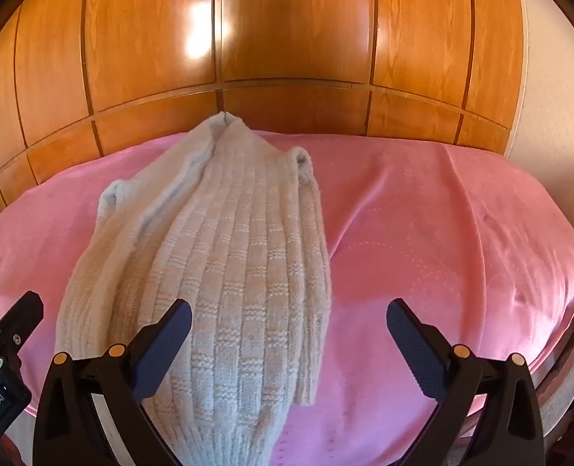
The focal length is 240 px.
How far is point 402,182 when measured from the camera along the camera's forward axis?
381 mm

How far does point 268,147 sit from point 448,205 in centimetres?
33.9

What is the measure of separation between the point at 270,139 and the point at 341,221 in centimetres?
30.9

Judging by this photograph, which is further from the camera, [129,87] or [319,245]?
[129,87]

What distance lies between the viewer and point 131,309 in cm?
14.9

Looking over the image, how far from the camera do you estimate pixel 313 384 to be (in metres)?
0.14

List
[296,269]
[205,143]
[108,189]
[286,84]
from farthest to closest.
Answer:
[286,84] > [205,143] > [108,189] > [296,269]

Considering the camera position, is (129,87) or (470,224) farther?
(129,87)

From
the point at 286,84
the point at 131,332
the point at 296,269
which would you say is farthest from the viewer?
the point at 286,84

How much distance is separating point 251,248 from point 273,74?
0.47 meters

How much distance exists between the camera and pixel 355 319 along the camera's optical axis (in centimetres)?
19.6

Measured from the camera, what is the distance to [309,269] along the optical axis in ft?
0.71

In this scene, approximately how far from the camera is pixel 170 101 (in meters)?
0.48

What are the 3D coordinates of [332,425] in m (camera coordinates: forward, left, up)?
(0.132, -0.034, -0.145)

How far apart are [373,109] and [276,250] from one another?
549 mm

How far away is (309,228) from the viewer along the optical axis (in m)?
0.26

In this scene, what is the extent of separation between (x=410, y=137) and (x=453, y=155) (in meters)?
0.16

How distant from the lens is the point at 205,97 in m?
0.50

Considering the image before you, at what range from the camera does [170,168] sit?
32.1 cm

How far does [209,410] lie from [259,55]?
628 mm

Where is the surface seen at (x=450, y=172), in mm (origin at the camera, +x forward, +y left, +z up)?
(427, -365, 137)

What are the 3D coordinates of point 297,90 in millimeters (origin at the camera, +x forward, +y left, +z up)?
(516, -26, 356)

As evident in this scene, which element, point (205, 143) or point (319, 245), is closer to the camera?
point (319, 245)
